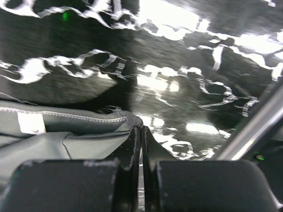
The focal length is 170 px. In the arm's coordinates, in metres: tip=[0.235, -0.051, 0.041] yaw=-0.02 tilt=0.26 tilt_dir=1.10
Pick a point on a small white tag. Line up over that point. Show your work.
Small white tag: at (32, 123)
Going straight down, the gripper lands at: (137, 105)
Error right in the picture ≈ -0.105 m
Error up in the picture ≈ -0.008 m
Picture right, in the arm's axes = (cos(yaw), sin(yaw)) = (cos(-0.02), sin(-0.02)) = (1.000, -0.020)
Picture up, in the arm's axes = (-sin(yaw), cos(yaw)) = (0.020, 1.000)
Move = error right · picture right + error up · picture up = -0.105 · (1.000, -0.020) + (-0.008) · (0.020, 1.000) = (-0.105, -0.006) m
Target = tip + move = (0.235, -0.051) + (-0.105, -0.006) = (0.130, -0.057) m
Distance to move = √((-0.105)² + (-0.006)²) = 0.105 m
Lined up already (within 0.02 m)? 0.105 ≥ 0.02, so no
